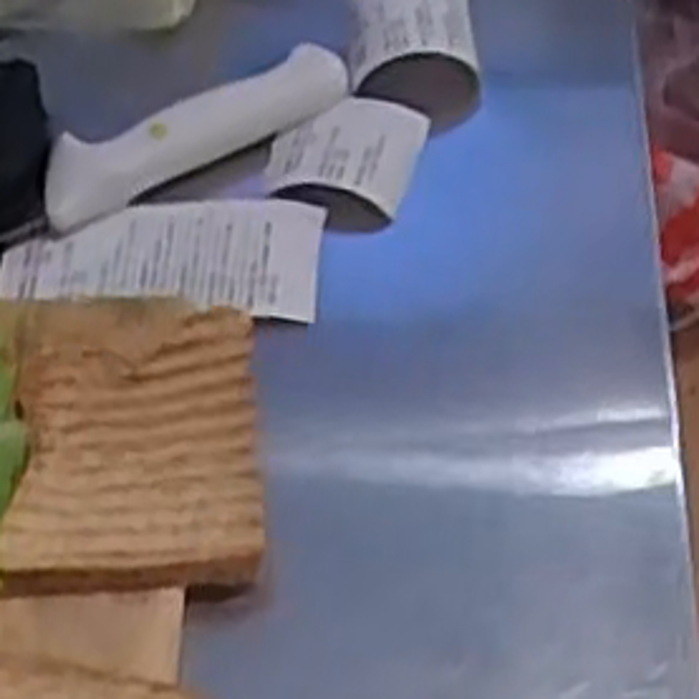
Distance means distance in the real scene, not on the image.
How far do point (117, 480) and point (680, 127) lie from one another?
892 mm

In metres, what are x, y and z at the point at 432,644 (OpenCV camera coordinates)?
(0.029, 0.103, 0.595)

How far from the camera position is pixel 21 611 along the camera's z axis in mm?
572

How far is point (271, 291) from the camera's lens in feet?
2.114

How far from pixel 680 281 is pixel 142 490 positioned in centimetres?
90.3

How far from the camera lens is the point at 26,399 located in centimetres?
60.4

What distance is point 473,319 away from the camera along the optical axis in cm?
168.8

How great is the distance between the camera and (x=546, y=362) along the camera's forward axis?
1767 millimetres

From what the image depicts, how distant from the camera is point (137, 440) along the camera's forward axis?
23.47 inches

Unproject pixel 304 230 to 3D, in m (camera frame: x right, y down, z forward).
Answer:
(-0.018, -0.047, 0.664)

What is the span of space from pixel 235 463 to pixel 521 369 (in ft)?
3.918

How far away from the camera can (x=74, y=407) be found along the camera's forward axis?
603mm

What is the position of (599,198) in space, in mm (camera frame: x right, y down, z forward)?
(241, -146, 1603)

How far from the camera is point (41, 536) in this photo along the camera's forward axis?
1.892ft

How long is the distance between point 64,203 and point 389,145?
0.444ft

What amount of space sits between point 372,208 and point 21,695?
0.236 m

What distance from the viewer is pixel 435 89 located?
0.694 meters
